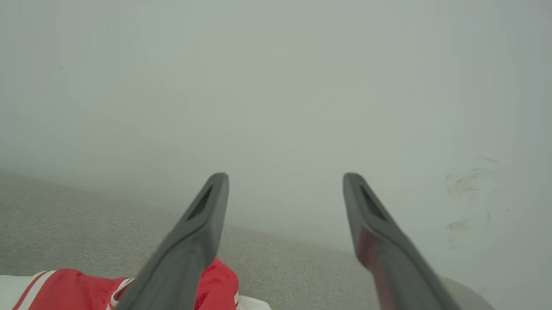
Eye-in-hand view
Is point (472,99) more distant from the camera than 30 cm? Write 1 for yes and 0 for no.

1

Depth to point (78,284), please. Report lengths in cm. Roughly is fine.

27 cm.

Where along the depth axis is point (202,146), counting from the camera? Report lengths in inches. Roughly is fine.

24 in.

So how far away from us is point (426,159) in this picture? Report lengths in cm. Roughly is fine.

56 cm.

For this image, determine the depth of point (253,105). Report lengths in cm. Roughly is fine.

57 cm.

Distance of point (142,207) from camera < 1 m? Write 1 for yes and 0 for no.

1

